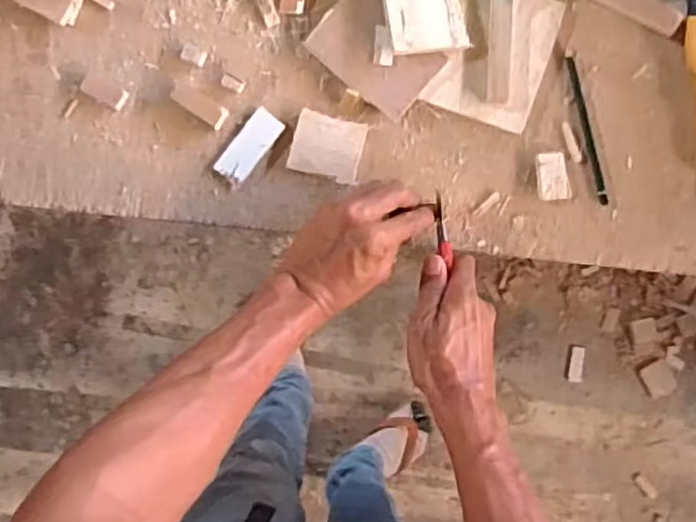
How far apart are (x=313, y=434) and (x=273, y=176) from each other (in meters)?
0.891

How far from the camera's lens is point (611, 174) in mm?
599

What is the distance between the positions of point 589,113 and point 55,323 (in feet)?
3.714

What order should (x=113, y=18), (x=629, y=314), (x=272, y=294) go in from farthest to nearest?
(x=629, y=314) > (x=113, y=18) > (x=272, y=294)

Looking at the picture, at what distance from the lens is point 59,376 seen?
1371mm

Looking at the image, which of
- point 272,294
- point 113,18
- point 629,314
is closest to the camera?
point 272,294

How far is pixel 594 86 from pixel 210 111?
33.6 cm

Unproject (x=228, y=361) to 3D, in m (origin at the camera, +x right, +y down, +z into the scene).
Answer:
(-0.080, 0.066, 0.461)

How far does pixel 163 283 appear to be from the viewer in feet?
4.493

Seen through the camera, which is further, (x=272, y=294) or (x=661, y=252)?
(x=661, y=252)

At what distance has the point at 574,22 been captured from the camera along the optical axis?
59.0 cm

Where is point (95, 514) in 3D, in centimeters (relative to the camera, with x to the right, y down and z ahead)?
(-12.6, 12.6, 34.7)

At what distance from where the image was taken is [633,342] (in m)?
1.384

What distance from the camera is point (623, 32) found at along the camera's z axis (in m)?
0.589

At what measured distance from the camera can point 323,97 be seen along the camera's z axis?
23.64 inches

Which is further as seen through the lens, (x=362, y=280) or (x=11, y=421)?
(x=11, y=421)

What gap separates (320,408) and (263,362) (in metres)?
0.932

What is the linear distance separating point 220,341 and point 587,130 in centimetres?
36.5

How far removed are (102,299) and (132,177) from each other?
0.830 m

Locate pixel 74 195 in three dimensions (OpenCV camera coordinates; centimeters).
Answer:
(-23.9, -5.8, 59.7)

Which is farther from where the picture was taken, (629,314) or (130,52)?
(629,314)

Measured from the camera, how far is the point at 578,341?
1.390 meters

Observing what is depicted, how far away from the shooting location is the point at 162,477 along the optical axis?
0.388 m
